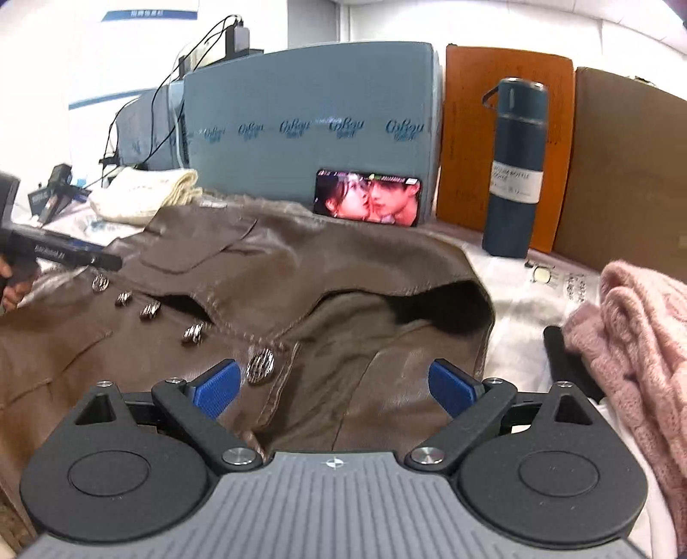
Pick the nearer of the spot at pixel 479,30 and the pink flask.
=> can't see any pink flask
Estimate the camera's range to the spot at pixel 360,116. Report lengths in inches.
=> 16.6
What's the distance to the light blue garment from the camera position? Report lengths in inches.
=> no light blue garment in this image
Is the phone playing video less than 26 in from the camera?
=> yes
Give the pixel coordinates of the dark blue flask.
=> 513,172
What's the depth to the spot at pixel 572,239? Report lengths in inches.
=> 14.1
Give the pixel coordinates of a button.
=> 261,366
